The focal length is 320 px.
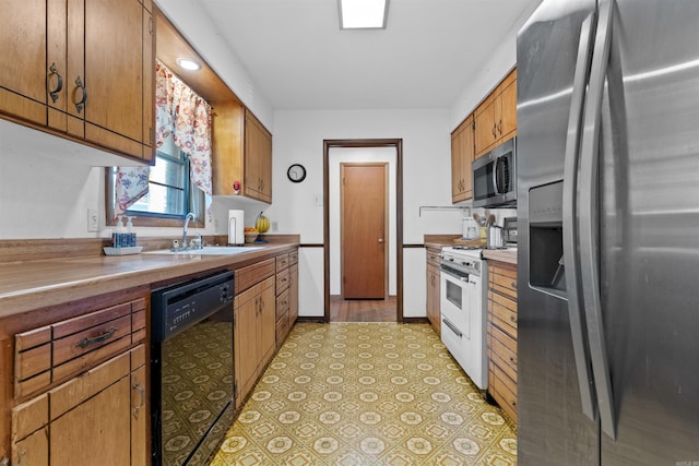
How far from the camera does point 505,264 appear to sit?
1758mm

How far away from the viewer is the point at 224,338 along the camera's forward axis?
1605 millimetres

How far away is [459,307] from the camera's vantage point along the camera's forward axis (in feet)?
7.95

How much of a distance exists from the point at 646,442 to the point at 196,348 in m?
1.38

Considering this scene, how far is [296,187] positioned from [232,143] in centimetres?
107

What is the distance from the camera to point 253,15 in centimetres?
211

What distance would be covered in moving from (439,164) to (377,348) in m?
2.18

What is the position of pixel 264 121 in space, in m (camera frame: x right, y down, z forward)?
(-0.91, -1.20, 3.48)

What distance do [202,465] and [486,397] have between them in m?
1.61

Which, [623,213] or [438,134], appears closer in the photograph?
[623,213]

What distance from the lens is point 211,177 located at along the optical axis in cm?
282

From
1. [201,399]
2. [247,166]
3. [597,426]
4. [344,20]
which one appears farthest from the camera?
[247,166]

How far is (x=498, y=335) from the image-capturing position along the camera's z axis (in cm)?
187

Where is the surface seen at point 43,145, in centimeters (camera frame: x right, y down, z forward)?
(-117, -33, 124)

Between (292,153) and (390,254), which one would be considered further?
(390,254)

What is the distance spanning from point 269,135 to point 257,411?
2828 millimetres

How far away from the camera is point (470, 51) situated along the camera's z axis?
256cm

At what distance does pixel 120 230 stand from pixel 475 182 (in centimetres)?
258

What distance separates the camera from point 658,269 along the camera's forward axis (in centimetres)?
60

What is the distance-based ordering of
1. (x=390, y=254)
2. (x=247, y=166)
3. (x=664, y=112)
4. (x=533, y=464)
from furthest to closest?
(x=390, y=254)
(x=247, y=166)
(x=533, y=464)
(x=664, y=112)

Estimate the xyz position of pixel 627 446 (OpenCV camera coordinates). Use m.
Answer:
(0.58, 0.45, 0.67)

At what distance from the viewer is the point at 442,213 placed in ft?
12.4
